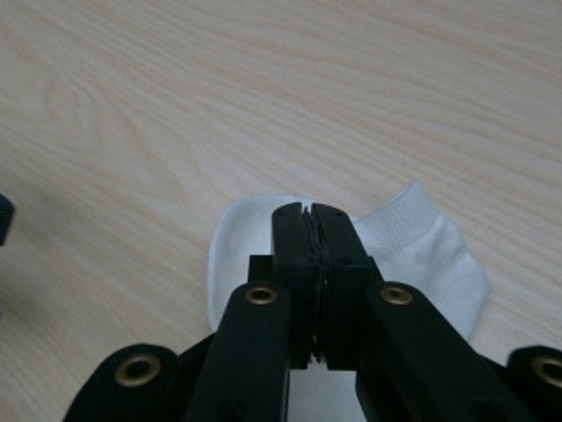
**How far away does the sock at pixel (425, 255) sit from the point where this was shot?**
About 162mm.

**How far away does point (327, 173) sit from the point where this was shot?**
About 188mm.

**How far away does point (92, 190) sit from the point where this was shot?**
About 186mm.

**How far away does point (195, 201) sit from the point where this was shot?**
About 182mm.

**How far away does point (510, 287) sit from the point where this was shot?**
About 159mm.

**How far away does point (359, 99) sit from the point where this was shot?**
About 212mm.

